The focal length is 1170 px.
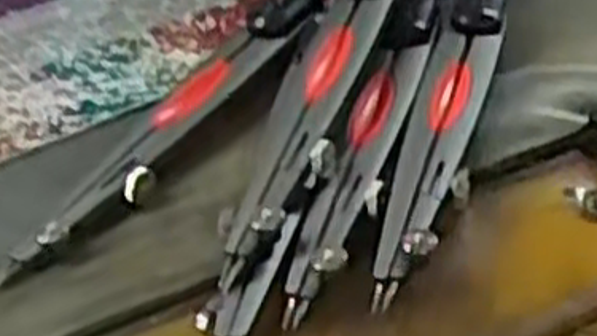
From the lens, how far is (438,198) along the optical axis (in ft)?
0.753

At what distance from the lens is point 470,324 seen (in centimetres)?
21.3

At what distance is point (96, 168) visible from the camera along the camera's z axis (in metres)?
0.259

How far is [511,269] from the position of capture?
22.6 centimetres

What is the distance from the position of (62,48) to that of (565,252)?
0.145 meters

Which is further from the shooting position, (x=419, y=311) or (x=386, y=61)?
(x=386, y=61)

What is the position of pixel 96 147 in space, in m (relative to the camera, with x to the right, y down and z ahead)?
(-0.046, -0.005, 0.269)

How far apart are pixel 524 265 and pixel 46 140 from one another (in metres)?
0.116

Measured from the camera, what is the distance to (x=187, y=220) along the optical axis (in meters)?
0.245

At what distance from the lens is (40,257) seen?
0.238 m

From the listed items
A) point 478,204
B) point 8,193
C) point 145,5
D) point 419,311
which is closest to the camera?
point 419,311

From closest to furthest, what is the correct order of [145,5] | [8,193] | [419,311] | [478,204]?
[419,311] → [478,204] → [8,193] → [145,5]

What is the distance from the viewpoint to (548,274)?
0.741 feet

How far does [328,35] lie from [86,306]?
0.265 feet

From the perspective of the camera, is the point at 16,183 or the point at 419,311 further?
the point at 16,183

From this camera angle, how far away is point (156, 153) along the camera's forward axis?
258 millimetres

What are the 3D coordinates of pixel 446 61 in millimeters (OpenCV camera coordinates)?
(34, -24, 266)

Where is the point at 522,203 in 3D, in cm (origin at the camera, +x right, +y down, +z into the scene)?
(4.6, 0.7, 23.8)

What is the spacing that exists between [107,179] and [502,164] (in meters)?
0.084

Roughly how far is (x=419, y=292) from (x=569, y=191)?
0.142 ft

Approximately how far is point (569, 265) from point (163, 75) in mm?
114

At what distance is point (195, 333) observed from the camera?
0.710ft

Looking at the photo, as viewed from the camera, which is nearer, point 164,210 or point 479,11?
point 164,210
